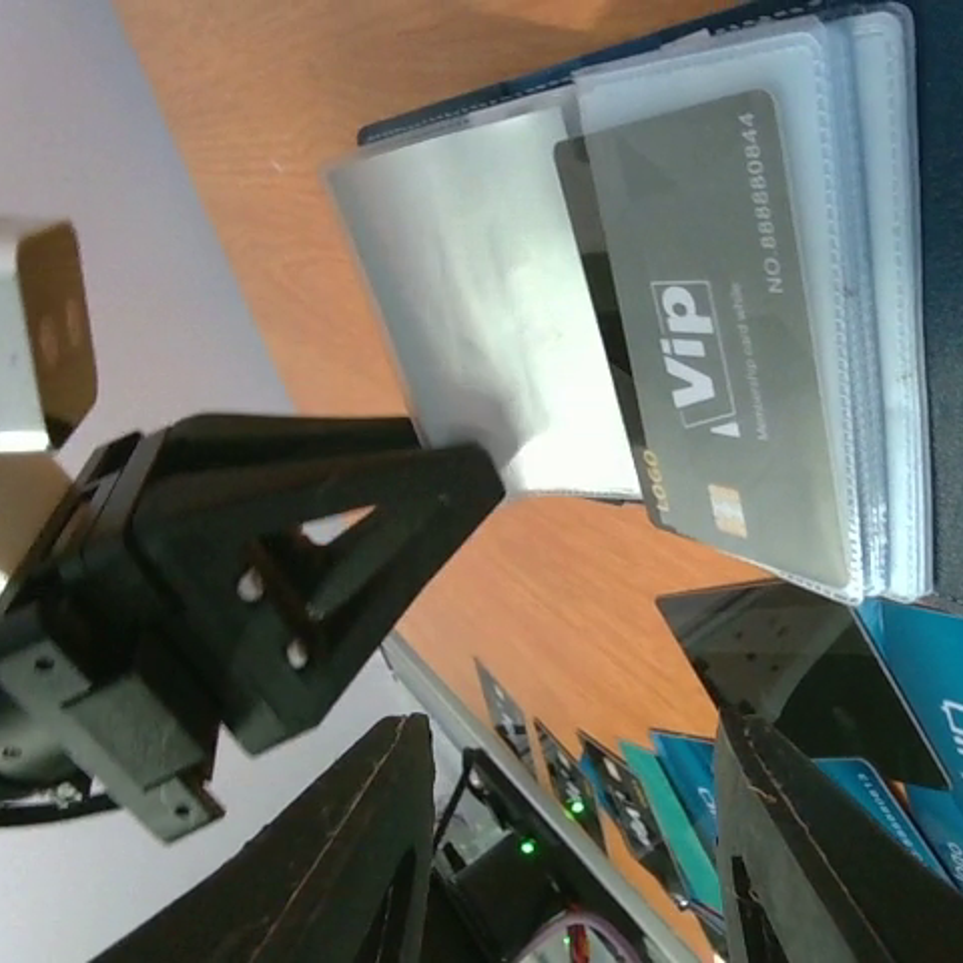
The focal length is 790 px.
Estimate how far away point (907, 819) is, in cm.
18.5
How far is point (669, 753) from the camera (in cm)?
29.4
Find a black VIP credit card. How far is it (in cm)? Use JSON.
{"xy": [679, 199], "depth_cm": 13.1}
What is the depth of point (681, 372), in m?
0.151
